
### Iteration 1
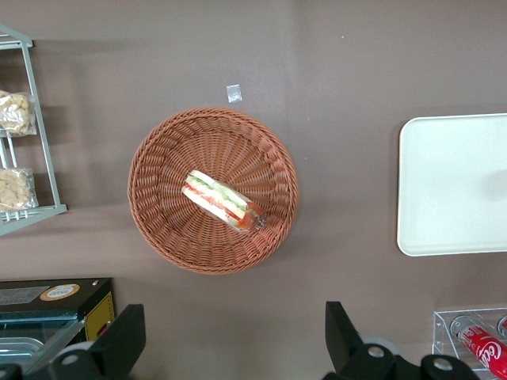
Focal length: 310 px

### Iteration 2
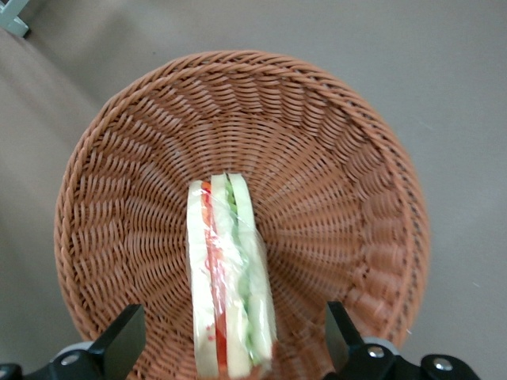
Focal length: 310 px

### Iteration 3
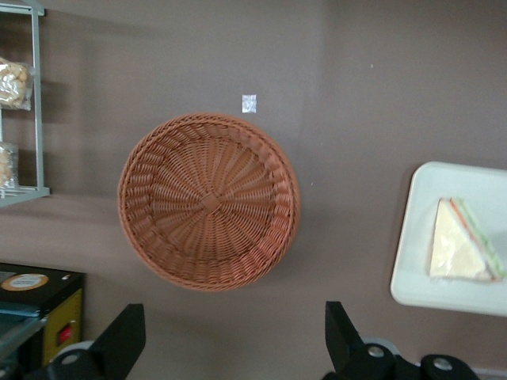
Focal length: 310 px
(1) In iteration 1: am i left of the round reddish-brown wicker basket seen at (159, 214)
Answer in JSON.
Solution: {"result": false}
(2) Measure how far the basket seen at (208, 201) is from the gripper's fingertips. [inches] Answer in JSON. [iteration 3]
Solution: {"result_in": 15.3}
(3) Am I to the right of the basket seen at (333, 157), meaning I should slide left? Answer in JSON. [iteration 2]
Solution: {"result": false}
